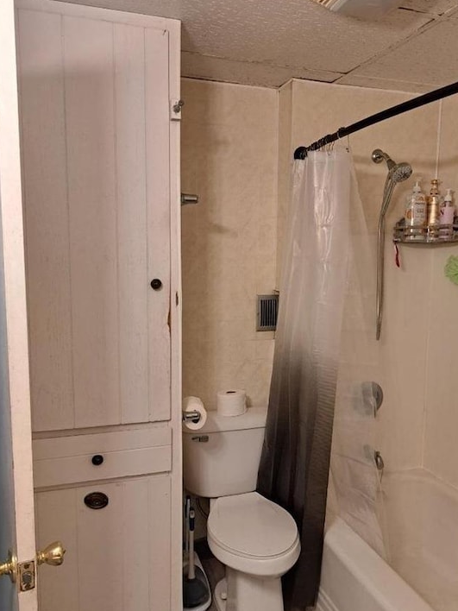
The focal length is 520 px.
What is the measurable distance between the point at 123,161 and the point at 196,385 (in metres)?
1.08

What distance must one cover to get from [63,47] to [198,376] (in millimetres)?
1382

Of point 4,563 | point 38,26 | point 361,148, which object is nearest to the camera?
point 4,563

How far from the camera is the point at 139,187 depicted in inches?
68.1

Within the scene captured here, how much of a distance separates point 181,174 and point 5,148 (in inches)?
59.5

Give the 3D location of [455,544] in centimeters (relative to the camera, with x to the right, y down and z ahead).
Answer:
(95, 100, 213)

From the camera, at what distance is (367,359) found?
6.27 feet

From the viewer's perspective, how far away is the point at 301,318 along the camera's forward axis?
2.01 metres

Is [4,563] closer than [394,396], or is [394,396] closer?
[4,563]

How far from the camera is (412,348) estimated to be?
8.16ft

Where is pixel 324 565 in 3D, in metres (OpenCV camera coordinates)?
(0.38, 1.03, 2.02)

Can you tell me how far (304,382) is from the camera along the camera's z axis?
6.60 ft

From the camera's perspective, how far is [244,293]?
7.93 feet

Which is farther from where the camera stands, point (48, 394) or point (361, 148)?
point (361, 148)

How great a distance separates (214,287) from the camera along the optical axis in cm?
236

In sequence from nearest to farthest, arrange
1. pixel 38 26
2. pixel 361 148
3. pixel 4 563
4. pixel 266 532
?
pixel 4 563 → pixel 38 26 → pixel 266 532 → pixel 361 148

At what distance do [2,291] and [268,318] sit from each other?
1.67 meters

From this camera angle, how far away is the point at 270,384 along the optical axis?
235 centimetres

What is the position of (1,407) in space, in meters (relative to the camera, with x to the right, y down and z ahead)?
(-0.43, 0.19, 0.99)

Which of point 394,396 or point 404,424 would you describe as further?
point 404,424

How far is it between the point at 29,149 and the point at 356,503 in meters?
1.69

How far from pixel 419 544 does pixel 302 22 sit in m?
2.10

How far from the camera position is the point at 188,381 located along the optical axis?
235 cm
